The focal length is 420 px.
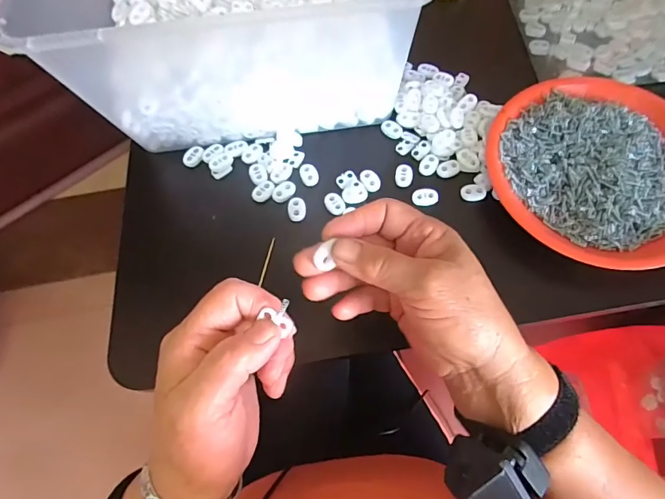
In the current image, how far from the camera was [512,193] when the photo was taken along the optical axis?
34.7cm

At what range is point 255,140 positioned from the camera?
411 mm

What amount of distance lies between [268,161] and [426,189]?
0.494 feet

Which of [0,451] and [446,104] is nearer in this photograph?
[446,104]

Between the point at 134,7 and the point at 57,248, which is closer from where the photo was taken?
the point at 134,7

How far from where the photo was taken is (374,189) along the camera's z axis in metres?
0.379

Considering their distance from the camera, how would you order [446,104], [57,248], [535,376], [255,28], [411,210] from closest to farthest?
[535,376] < [411,210] < [255,28] < [446,104] < [57,248]

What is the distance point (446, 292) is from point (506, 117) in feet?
0.753

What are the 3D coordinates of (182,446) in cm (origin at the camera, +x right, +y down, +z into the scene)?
(-6.8, 9.1, 20.0)

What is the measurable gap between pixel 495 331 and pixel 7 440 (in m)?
1.384

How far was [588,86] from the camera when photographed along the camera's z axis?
0.376 m

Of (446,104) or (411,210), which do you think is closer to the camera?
(411,210)

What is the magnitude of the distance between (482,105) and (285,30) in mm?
195

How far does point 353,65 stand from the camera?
0.386 m

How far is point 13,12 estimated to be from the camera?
306mm

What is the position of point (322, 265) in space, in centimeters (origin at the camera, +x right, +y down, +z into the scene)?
(-0.5, 0.9, 24.9)

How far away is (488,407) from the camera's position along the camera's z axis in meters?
0.236

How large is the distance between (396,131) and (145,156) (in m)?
0.242

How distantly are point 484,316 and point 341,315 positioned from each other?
9.0 centimetres

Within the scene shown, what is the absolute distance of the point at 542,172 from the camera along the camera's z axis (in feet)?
1.152

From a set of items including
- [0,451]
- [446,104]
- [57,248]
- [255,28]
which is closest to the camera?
[255,28]

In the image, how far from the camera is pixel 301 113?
0.404m

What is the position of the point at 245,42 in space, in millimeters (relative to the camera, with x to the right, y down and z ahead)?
(-71, -171, 353)
